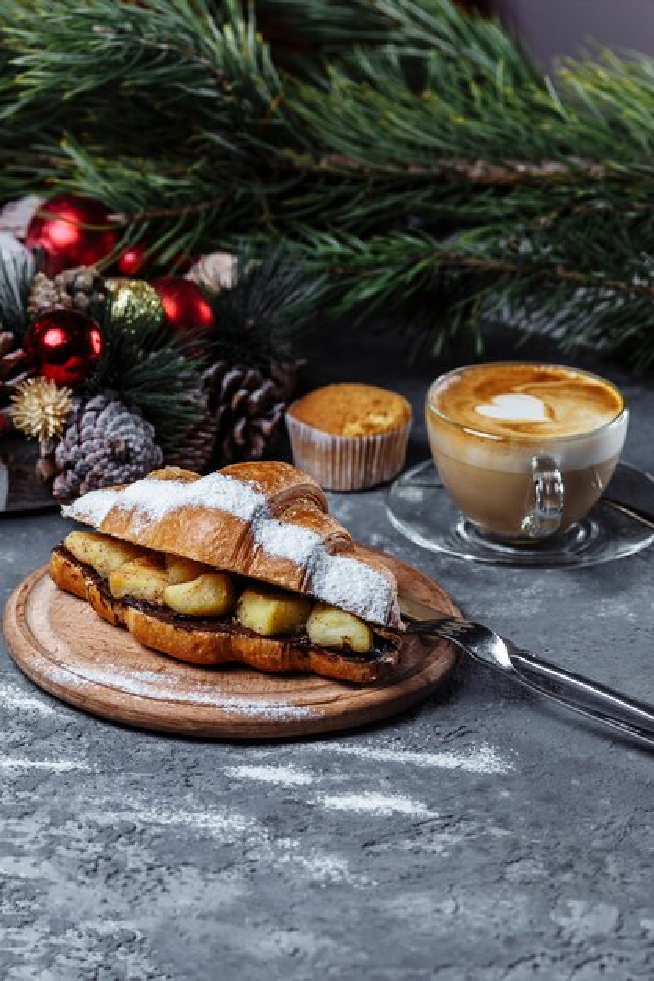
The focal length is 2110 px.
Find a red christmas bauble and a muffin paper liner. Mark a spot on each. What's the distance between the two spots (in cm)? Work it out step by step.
Red christmas bauble: pixel (71, 232), depth ≈ 120.6 cm
Muffin paper liner: pixel (347, 455), depth ≈ 111.8 cm
Offset across the image ≈ 20.3 cm
Depth offset = 120.6 - 111.8 = 8.8 cm
Total distance = √(offset across the image² + depth offset²) = √(20.3² + 8.8²) = 22.1 cm
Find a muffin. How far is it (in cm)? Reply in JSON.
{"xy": [350, 434], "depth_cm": 111.9}
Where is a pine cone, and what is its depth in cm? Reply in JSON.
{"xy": [104, 447], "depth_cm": 105.4}
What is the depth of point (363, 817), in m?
0.869
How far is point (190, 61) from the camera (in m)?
1.192
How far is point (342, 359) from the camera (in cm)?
129.1
